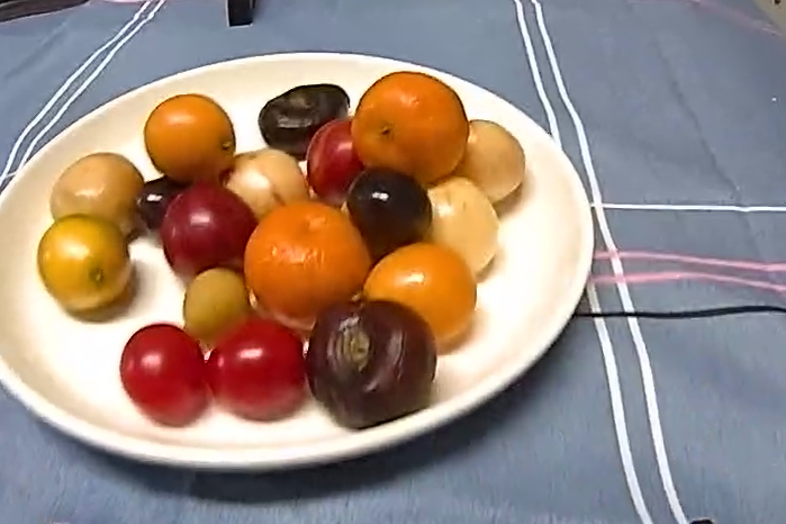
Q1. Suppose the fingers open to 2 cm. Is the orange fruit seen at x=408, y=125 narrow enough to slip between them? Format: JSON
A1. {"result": false}

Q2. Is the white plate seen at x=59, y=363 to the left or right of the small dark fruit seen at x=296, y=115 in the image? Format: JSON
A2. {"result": "left"}

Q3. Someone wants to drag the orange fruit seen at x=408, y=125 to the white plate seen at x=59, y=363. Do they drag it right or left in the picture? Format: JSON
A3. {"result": "left"}

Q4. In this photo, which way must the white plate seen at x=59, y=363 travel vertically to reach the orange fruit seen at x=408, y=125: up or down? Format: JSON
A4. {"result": "up"}

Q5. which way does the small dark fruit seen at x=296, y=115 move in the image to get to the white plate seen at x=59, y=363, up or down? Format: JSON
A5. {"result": "down"}

